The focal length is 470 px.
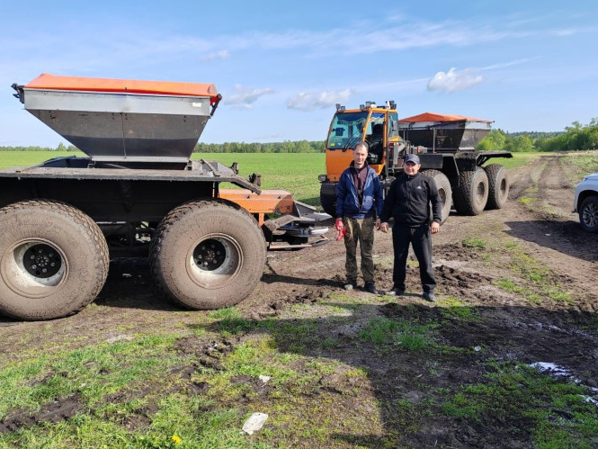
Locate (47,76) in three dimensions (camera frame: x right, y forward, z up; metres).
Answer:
(-2.63, 4.93, 1.55)

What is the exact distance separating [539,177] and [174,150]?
22.8 m

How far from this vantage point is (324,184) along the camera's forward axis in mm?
10581

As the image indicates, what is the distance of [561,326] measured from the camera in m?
4.74

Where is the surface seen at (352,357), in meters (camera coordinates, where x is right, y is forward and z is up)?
(0.45, 3.92, -1.11)

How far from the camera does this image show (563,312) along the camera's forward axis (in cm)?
511

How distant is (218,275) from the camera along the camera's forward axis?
5180 millimetres

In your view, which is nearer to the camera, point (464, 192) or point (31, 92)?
point (31, 92)

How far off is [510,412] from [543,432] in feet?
0.80

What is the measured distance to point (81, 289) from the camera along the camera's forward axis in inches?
184

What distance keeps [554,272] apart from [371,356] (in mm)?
4116

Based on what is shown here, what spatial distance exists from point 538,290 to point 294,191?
43.0 ft

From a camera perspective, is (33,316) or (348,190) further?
(348,190)

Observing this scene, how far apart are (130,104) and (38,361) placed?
260cm

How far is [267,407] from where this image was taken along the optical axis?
3.13 meters

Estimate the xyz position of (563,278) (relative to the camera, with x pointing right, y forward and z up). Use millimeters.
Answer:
(3597, 6368, -734)

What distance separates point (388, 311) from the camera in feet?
16.6

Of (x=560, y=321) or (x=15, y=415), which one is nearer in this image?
(x=15, y=415)

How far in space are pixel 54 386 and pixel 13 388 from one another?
272 millimetres

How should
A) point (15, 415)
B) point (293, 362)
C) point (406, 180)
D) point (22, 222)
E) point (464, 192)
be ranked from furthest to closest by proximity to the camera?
point (464, 192) > point (406, 180) > point (22, 222) > point (293, 362) > point (15, 415)

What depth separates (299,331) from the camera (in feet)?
14.7

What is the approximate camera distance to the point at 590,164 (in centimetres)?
3204

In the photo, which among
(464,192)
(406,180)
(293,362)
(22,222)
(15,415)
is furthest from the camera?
(464,192)
